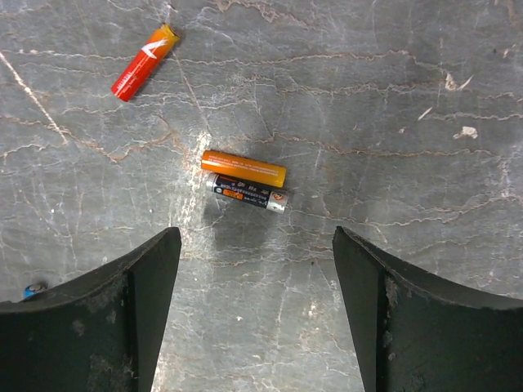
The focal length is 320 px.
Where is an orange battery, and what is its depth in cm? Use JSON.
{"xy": [218, 162], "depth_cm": 16.0}
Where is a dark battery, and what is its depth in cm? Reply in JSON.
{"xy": [258, 195], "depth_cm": 16.1}
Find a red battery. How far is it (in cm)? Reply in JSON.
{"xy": [162, 40], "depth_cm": 15.2}
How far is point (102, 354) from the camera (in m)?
0.077
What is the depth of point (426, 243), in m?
0.166
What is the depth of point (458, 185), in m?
0.159
